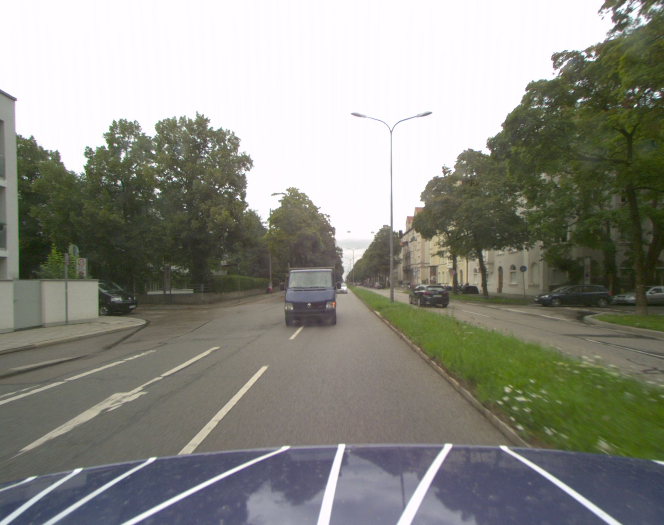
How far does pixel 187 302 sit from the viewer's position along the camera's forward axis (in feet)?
78.0

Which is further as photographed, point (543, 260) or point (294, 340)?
point (543, 260)

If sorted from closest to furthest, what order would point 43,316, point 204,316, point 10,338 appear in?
point 10,338
point 43,316
point 204,316

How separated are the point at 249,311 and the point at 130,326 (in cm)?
677

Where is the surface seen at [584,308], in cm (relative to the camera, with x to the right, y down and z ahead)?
(1656, 303, 1990)

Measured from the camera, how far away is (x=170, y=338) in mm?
10640

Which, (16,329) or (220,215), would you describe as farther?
(220,215)

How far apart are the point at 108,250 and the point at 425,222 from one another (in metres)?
27.4

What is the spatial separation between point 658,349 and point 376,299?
15.6m

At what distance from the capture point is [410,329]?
8.37 meters

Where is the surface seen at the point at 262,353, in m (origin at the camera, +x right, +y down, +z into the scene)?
(-1.66, 2.21, 7.51)

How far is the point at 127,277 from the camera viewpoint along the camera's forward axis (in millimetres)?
24854

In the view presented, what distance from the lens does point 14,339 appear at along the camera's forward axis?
976cm

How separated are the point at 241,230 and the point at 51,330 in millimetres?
13275

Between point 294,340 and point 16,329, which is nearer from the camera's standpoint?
point 294,340

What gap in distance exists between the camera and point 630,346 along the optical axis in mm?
8088

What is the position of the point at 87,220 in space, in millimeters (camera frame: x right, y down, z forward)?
(-15345, -2533, 20662)

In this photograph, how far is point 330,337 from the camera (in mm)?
9507

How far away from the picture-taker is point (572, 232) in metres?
23.9

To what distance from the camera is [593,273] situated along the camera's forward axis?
25.7m

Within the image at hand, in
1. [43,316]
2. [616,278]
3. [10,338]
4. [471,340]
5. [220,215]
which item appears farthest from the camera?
[616,278]

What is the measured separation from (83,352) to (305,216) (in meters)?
26.9

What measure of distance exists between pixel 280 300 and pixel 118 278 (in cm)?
1295
